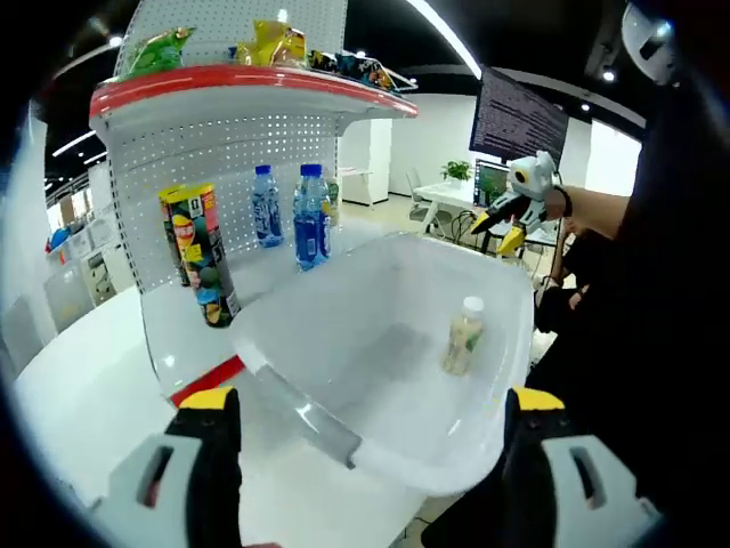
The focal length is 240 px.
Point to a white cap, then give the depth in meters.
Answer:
(473, 305), 0.385 meters

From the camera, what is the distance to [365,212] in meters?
4.16

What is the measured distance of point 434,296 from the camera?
1.698 ft

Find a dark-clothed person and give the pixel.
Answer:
(673, 285)

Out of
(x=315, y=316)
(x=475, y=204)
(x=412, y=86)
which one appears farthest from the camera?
(x=412, y=86)

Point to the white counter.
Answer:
(91, 377)

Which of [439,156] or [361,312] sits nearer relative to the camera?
[361,312]

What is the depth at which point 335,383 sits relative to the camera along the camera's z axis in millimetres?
426

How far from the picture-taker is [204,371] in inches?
9.35

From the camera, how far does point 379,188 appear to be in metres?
4.70

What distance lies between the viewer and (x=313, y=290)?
355mm

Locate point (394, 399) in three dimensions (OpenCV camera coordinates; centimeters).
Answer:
(4.1, 23.2, 41.5)

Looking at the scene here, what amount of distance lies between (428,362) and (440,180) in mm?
4958

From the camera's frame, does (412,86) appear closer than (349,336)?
No

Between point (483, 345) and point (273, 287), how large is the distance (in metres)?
0.43

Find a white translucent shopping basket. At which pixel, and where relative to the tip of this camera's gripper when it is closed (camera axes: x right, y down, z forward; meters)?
[376, 285], offset (0.011, -0.032, 0.361)

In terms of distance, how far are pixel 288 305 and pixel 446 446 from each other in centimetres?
34.4

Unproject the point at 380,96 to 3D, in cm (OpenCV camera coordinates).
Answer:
(1.6, -38.0, 40.2)

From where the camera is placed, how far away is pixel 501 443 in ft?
0.44

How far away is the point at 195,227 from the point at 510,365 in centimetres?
39.2

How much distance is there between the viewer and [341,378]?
435mm
